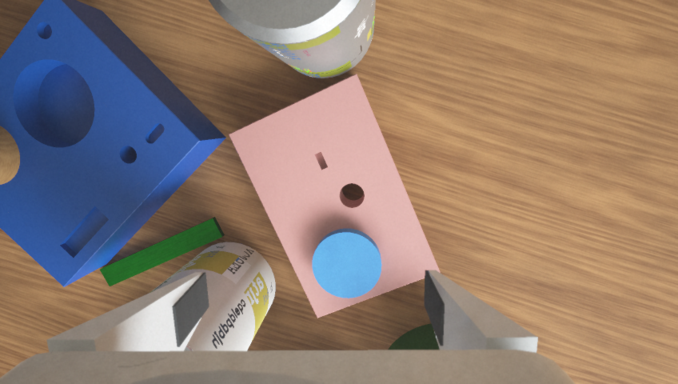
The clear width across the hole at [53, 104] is 5.2 cm.
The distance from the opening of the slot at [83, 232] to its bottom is 0.4 cm.
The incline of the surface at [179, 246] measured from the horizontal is 0 deg.
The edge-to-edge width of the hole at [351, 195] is 1.6 cm.
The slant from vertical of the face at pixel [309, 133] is 90 deg.
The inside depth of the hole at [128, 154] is 1.3 cm.
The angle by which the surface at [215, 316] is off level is 90 deg.
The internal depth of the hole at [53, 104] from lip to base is 1.7 cm.
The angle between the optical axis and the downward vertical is 12 deg.
